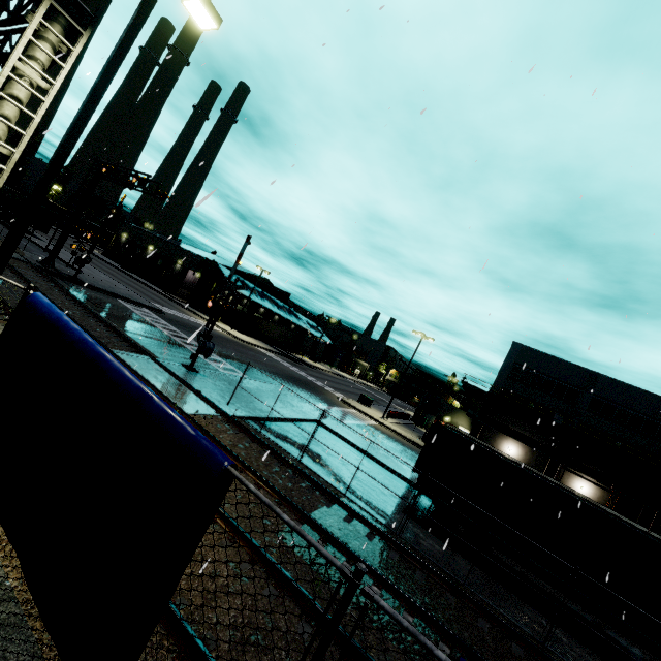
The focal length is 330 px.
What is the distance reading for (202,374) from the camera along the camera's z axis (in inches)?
669

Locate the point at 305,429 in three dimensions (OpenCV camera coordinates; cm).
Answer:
(-141, 549, 1839)

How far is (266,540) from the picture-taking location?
6934 millimetres

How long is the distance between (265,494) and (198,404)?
5362 mm

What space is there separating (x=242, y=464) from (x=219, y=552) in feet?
11.2

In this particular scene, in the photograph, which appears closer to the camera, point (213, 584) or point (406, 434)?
point (213, 584)

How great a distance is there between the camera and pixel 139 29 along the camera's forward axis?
270 inches

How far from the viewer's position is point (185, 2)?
7.55 m

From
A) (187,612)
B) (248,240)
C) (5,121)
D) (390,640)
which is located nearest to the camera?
(187,612)

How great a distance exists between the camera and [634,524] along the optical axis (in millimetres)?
11555

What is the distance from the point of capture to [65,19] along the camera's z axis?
25.9 feet

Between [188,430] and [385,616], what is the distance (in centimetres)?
659

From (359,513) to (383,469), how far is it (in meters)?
9.20

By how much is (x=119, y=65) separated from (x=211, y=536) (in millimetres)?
9576

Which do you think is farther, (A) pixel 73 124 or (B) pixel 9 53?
(B) pixel 9 53

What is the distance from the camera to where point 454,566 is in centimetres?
1116

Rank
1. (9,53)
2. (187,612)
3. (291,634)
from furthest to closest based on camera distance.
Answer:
(9,53) → (291,634) → (187,612)

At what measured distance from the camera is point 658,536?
1138cm

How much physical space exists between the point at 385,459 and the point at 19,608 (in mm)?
16923

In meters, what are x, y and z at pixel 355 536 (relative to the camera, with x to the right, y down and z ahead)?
(0.68, 5.52, 8.85)

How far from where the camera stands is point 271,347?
172 feet

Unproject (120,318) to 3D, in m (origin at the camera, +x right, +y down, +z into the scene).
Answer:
(-13.48, -0.76, 21.20)

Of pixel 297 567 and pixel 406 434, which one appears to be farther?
pixel 406 434
